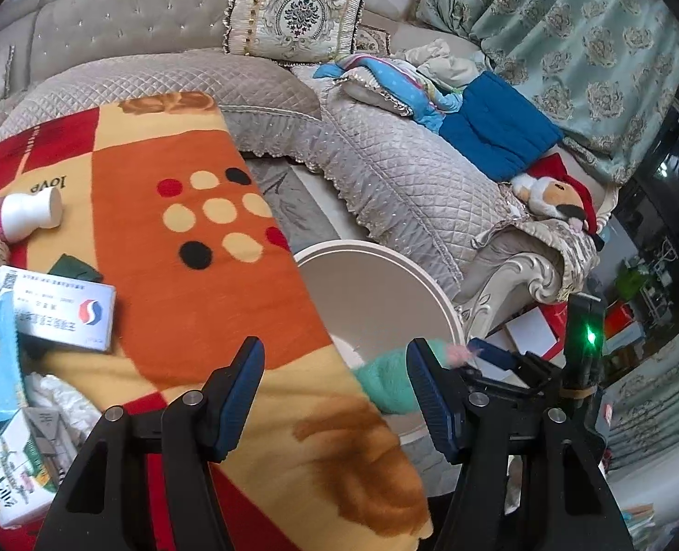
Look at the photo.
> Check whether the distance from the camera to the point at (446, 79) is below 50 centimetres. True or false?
False.
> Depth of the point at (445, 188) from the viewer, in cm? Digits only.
71.3
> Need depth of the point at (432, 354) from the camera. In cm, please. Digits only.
10.0
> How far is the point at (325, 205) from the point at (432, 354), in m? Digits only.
1.058
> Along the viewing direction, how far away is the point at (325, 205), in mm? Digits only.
1108
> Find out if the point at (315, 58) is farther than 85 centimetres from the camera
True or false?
True.
